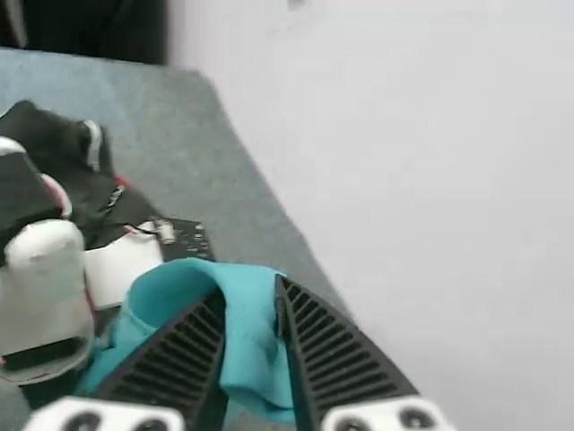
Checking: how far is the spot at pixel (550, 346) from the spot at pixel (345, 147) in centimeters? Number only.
31.1
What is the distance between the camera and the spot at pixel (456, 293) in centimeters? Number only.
47.3
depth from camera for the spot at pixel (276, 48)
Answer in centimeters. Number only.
56.8
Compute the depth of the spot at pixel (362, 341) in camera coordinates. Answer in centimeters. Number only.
9.8
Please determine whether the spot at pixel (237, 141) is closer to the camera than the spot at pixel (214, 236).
No.
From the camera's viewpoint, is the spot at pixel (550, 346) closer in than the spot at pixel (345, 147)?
Yes.
